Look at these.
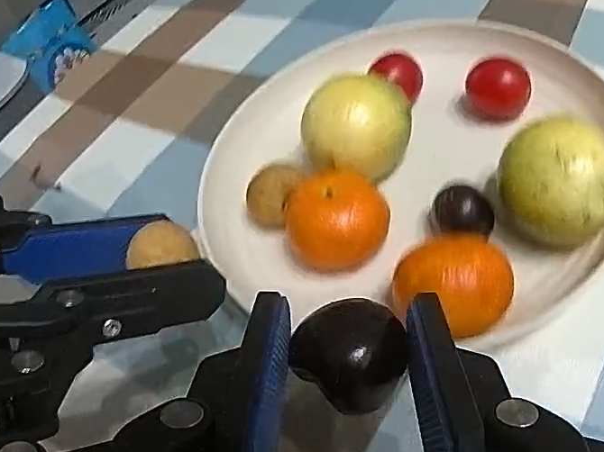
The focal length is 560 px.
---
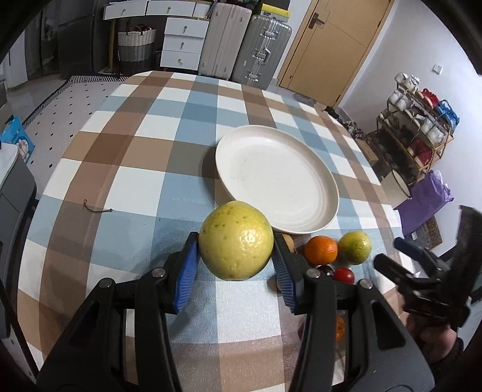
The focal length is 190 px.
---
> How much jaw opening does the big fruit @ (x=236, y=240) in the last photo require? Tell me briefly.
Something like 45mm.
